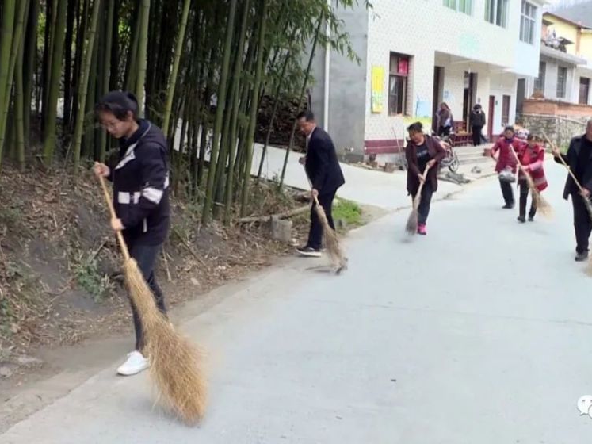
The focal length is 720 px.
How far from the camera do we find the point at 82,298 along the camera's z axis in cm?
512

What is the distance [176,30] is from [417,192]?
3496 mm

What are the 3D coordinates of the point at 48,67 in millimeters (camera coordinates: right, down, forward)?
(-2057, -1284, 6057)

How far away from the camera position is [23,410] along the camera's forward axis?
3.60 metres

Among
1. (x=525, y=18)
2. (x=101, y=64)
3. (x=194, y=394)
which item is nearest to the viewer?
(x=194, y=394)

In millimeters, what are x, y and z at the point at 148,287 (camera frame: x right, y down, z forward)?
(-838, 372, 4121)

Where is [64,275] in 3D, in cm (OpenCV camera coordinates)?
(-164, 38, 517)

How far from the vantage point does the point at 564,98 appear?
122ft

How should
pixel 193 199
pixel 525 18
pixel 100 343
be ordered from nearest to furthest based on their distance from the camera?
1. pixel 100 343
2. pixel 193 199
3. pixel 525 18

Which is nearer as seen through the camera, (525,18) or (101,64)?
(101,64)

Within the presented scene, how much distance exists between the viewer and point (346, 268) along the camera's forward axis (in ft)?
22.8

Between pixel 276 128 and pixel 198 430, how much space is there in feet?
43.2

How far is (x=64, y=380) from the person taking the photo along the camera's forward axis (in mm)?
4029

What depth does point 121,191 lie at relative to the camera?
4.04m

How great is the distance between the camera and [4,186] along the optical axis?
5309mm

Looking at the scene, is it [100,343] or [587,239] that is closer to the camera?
[100,343]

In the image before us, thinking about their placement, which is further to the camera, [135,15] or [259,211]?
[259,211]

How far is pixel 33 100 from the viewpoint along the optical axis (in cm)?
656

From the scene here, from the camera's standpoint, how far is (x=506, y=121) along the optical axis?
92.3 feet

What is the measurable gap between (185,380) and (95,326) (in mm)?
1557

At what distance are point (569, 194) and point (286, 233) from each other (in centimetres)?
307

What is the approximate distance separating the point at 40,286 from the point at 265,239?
3.24 m

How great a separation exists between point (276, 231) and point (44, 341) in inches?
146
